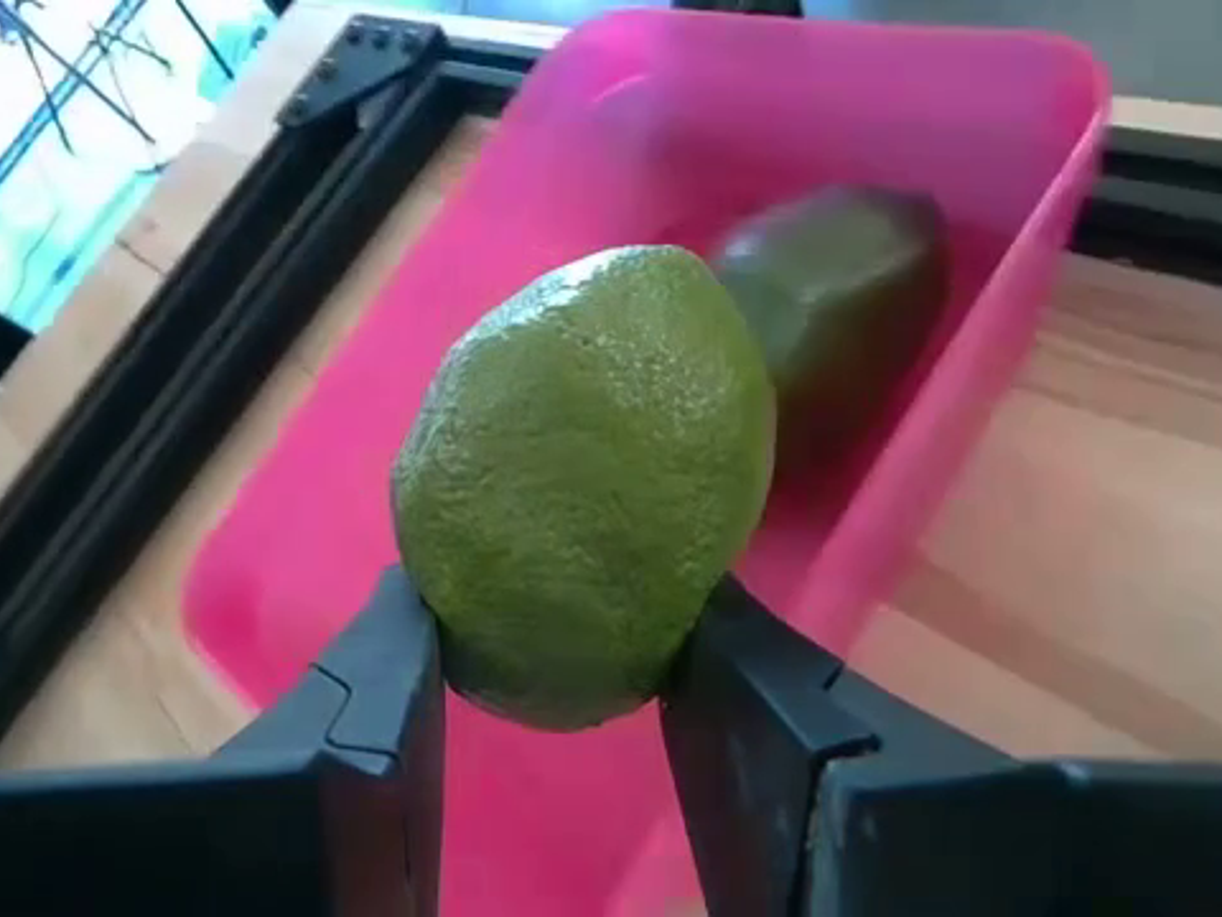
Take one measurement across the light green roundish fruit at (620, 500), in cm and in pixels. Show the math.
True size ≈ 3.7 cm
Endpoints: (430, 386), (727, 565)
Size in the image = √((727 − 430)² + (565 − 386)²) = 347 px
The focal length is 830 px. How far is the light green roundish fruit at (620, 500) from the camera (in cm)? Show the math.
Depth = focal length × true size ÷ size in the image = 830 × 3.7 ÷ 347 = 8.9 cm
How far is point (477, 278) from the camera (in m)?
0.216
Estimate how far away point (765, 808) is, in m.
0.068
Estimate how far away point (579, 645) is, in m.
0.085
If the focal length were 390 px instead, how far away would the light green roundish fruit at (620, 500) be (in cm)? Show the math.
Depth = focal length × true size ÷ size in the image = 390 × 3.7 ÷ 347 = 4.2 cm
